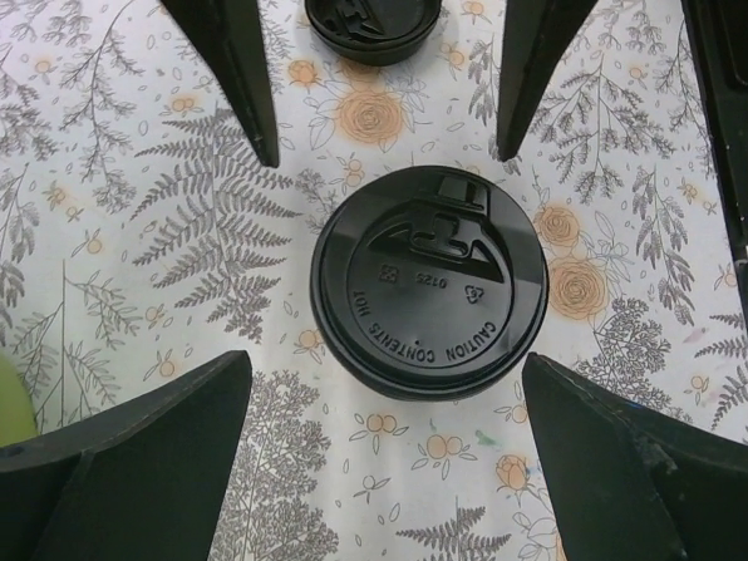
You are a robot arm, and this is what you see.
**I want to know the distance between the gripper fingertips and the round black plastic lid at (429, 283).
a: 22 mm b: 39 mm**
b

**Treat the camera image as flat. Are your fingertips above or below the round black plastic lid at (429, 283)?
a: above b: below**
b

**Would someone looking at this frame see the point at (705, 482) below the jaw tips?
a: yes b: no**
a

